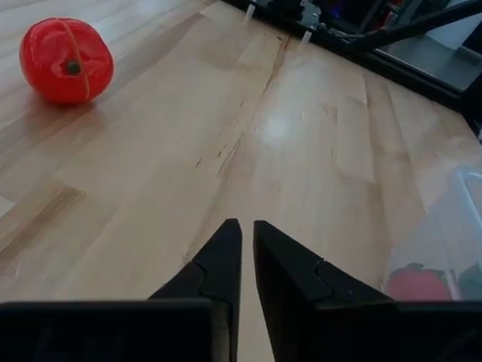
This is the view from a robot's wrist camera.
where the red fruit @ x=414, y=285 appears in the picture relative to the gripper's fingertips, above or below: below
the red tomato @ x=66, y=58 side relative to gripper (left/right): left
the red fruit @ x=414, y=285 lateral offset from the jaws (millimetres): right: 100
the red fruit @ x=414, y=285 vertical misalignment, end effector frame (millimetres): down: 61
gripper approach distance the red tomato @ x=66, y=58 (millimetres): 130
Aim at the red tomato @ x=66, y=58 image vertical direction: up
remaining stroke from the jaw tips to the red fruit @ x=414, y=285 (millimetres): 56
